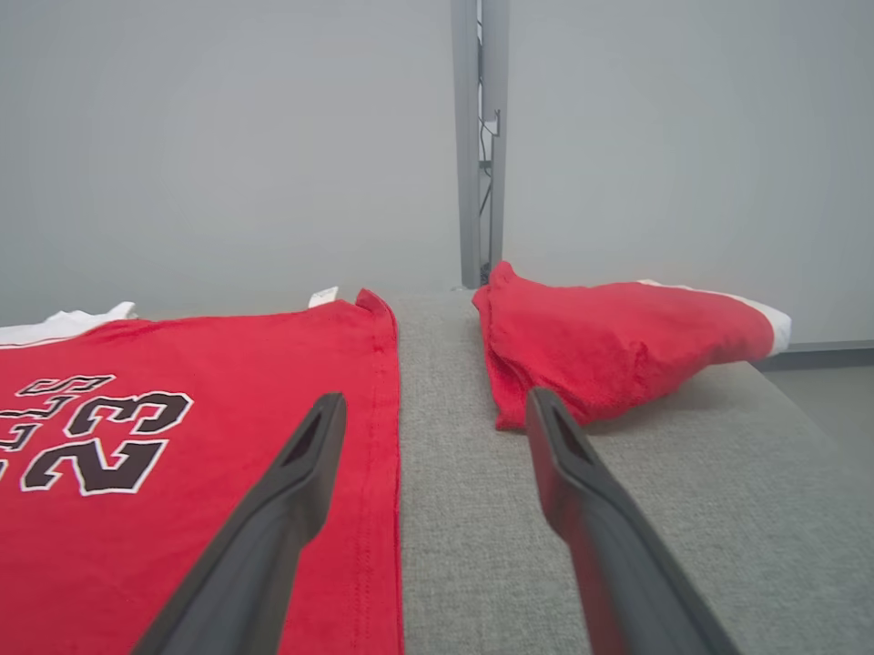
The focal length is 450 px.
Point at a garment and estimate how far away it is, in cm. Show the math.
Location: (609, 342)
Endpoints: (484, 346), (791, 326)
Apparent size = sqrt((791 - 484)**2 + (346 - 326)**2) = 308 px
Real size ~ 17.7 cm
Distance = focal length * real size / apparent size = 450 * 17.7 / 308 = 25.9 cm
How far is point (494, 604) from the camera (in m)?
0.190
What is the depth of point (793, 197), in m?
0.696
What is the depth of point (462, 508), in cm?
22.7
